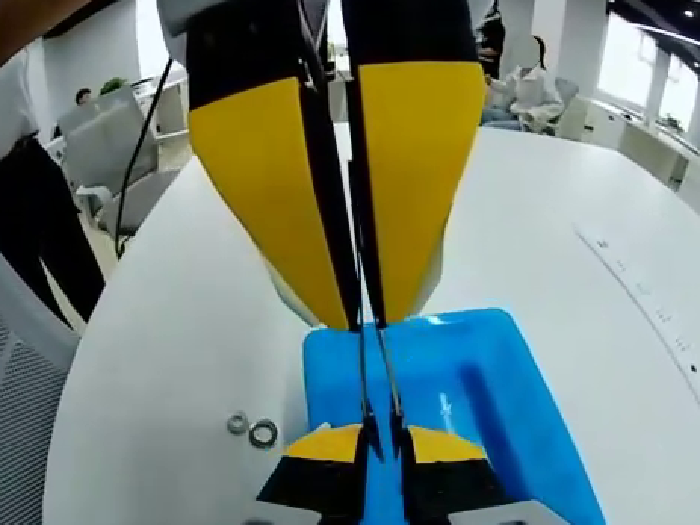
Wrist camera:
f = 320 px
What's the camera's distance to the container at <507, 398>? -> Roughly 16.2 cm from the viewpoint.
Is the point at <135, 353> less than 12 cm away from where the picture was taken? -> No.
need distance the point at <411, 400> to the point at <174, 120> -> About 437.2 cm apart.
